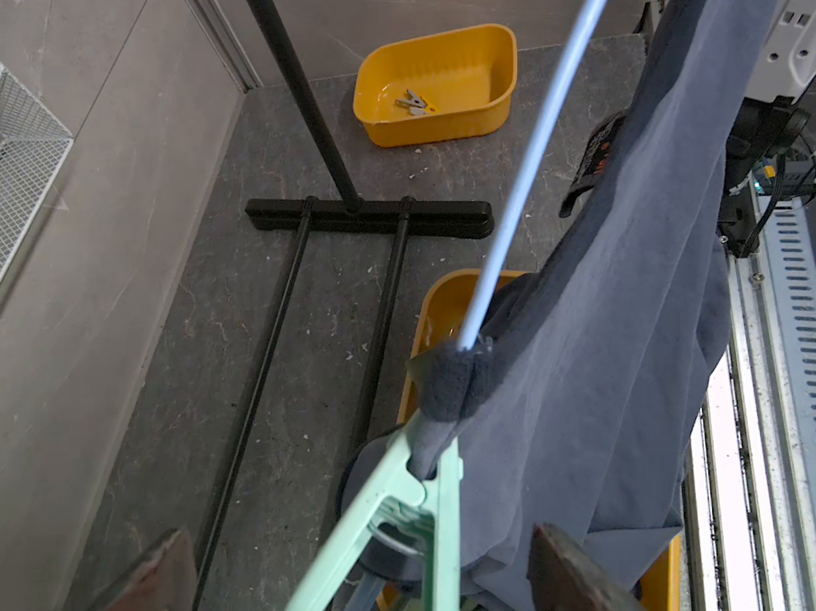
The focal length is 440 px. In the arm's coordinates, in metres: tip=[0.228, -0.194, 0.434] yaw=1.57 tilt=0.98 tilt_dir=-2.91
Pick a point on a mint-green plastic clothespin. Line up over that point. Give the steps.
Mint-green plastic clothespin: pixel (405, 501)
Going straight down, the gripper lands at: (361, 556)
Error right in the picture ~ 0.011 m
Error up in the picture ~ 0.010 m
Picture right, in the arm's axes = (cos(yaw), sin(yaw)) = (cos(1.57), sin(1.57)) = (0.001, 1.000)
Picture up, in the arm's axes = (-sin(yaw), cos(yaw)) = (-1.000, 0.001)
Move = error right * picture right + error up * picture up = 0.011 * (0.001, 1.000) + 0.010 * (-1.000, 0.001) = (-0.010, 0.011) m
New position = tip + move = (0.228, -0.194) + (-0.010, 0.011) = (0.218, -0.183) m
Distance to move = sqrt((-0.010)**2 + 0.011**2) = 0.015 m
Lined up already (within 0.02 m)? 0.015 < 0.02, so yes
